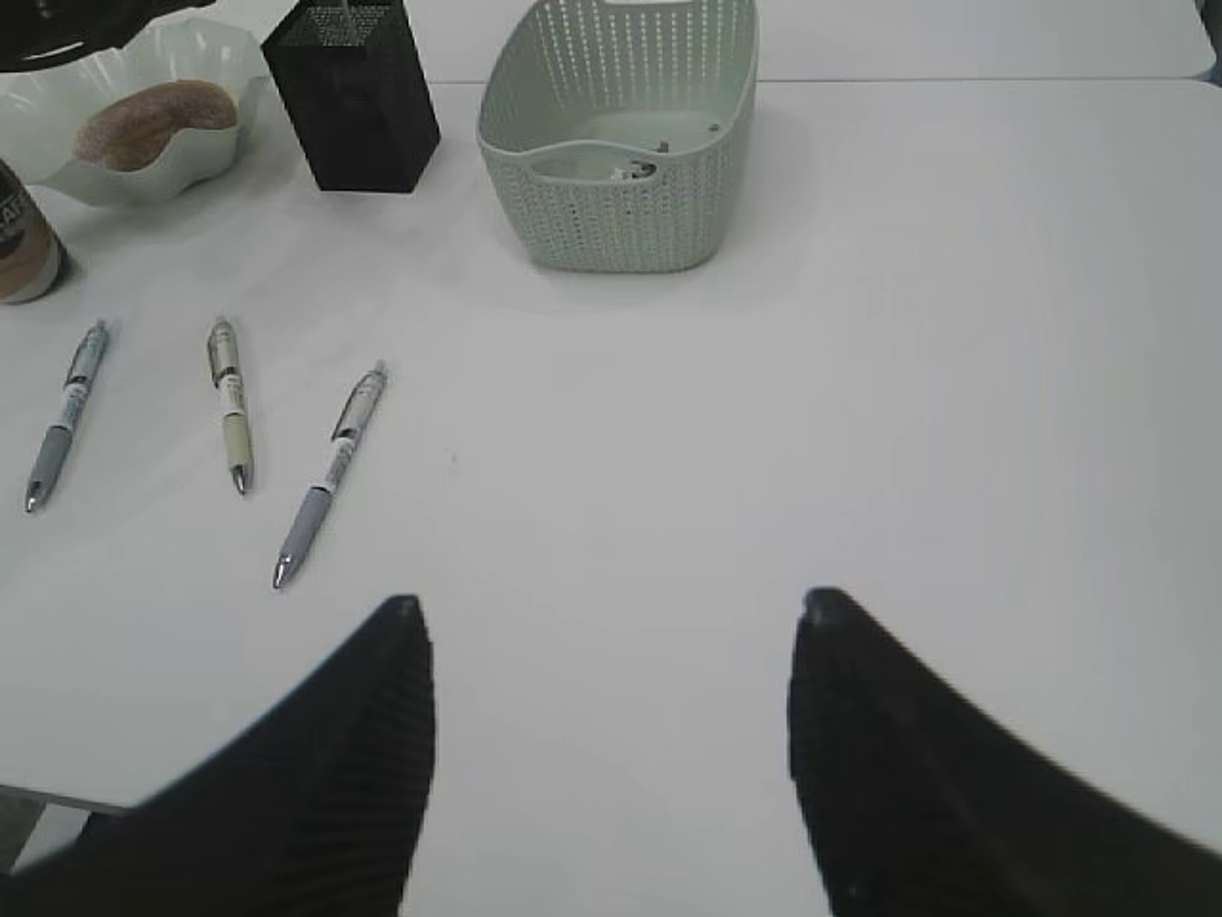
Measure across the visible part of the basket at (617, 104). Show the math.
Physical size ~ 15.4 cm
Edges: (480, 136), (747, 136)
Apparent size = 747 - 480 = 267 px
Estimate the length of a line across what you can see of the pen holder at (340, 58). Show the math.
Physical size ~ 9.5 cm
Edges: (290, 116), (423, 75)
Apparent size = sqrt((423 - 290)**2 + (116 - 75)**2) = 139 px
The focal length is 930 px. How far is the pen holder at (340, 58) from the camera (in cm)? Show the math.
Depth = focal length * physical size / apparent size = 930 * 9.5 / 139 = 63.6 cm
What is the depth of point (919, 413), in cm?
47.7
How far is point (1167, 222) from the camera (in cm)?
54.8
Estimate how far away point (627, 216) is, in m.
0.53
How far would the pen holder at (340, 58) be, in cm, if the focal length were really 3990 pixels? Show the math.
Depth = focal length * physical size / apparent size = 3990 * 9.5 / 139 = 272.7 cm
